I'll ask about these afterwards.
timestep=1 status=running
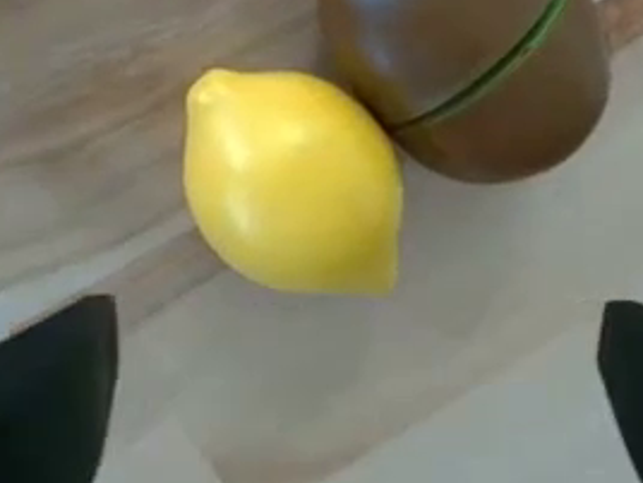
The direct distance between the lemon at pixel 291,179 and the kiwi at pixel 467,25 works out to 4.4 cm.
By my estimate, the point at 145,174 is 17.4 cm from the camera.
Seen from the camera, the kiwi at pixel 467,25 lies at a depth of 14.5 cm.
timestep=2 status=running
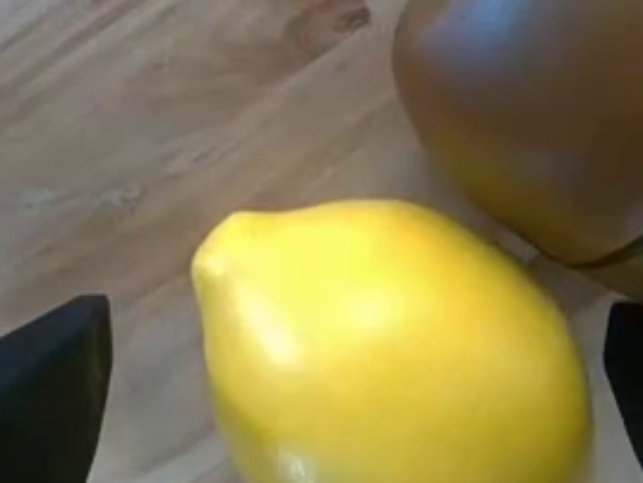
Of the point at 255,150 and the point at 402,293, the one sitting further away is the point at 255,150.
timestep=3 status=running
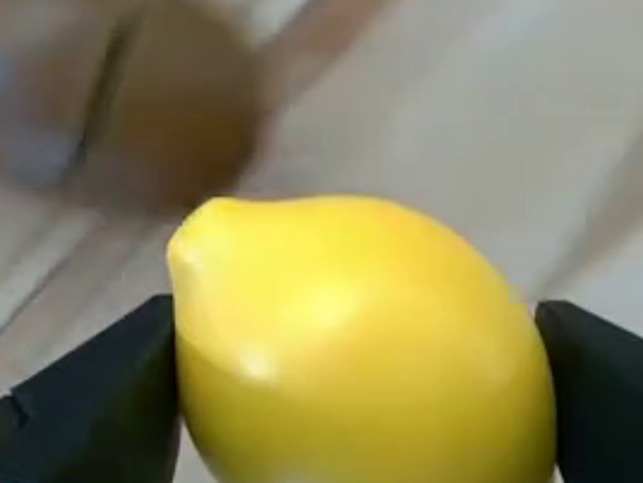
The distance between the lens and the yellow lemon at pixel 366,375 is 8.3 cm.
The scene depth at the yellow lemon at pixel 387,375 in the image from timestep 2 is 8.5 cm.
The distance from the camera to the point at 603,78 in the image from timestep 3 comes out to 22.3 cm.
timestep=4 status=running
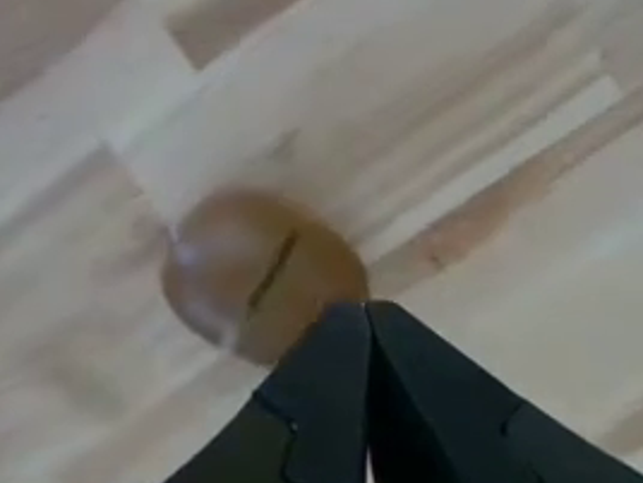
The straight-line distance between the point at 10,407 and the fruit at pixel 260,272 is 12.2 cm.
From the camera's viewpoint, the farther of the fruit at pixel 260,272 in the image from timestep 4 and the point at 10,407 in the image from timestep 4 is the point at 10,407 in the image from timestep 4.
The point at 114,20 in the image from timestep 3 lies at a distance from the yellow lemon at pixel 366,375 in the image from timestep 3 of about 8.9 cm.
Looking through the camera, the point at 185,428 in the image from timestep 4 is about 29.1 cm away.
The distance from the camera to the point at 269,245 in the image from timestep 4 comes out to 23.9 cm.
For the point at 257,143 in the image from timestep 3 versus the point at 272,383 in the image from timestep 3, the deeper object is the point at 257,143 in the image from timestep 3.
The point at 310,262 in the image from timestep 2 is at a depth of 9.0 cm.
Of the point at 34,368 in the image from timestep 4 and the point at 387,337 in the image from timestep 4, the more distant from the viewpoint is the point at 34,368 in the image from timestep 4.
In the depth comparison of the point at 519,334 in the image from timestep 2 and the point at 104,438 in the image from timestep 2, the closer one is the point at 519,334 in the image from timestep 2.
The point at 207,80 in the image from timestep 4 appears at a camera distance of 26.0 cm.
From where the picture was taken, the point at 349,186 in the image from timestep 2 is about 11.5 cm away.
